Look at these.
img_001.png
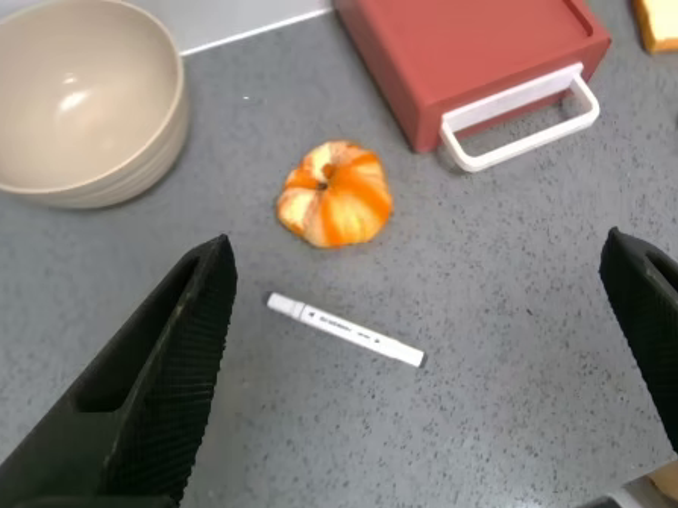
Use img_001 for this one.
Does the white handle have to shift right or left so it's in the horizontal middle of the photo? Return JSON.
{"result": "left"}
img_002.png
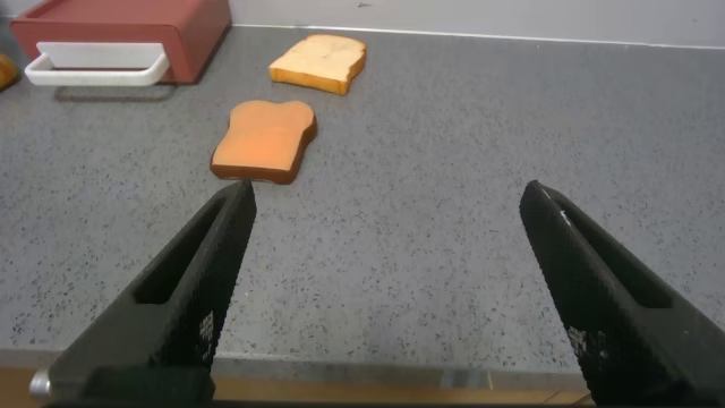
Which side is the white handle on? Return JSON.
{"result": "left"}
